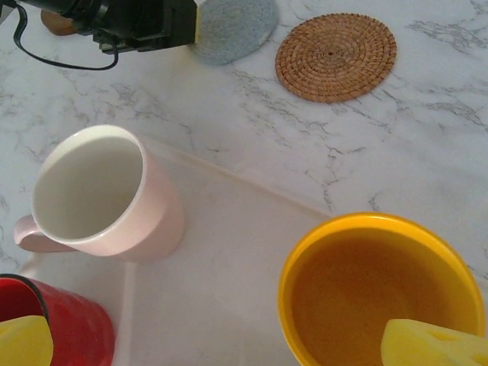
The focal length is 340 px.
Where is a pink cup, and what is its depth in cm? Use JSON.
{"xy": [103, 198], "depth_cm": 26.2}
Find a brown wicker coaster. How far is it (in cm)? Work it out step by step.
Pixel: (336, 57)
Opposite edges: (275, 61), (397, 54)
Span in the image = √((397 − 275)² + (61 − 54)²) = 122 px
Actual span ≈ 10.8 cm
Depth = focal length × actual span ÷ span in the image = 340 × 10.8 ÷ 122 = 30.1 cm
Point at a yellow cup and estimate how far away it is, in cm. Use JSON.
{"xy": [368, 305], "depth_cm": 22.1}
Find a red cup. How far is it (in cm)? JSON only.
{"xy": [69, 331], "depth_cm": 21.0}
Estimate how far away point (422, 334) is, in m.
0.078
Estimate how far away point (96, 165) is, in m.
0.241
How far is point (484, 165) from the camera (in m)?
0.244
